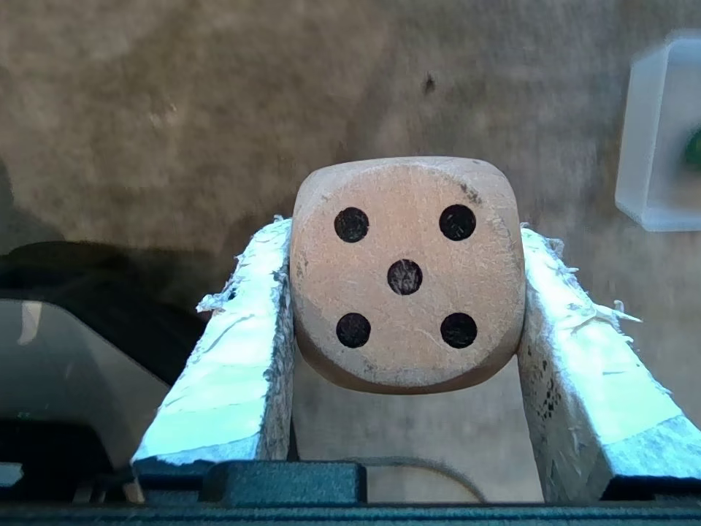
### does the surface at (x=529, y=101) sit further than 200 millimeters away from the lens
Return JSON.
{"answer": true}

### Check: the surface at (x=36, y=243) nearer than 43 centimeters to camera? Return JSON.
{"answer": false}

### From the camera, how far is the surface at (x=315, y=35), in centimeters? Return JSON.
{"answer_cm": 51}

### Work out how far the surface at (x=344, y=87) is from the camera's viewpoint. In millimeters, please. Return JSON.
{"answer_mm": 525}

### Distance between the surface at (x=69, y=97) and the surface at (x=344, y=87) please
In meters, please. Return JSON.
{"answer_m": 0.31}

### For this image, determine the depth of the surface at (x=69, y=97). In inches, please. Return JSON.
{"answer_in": 21}

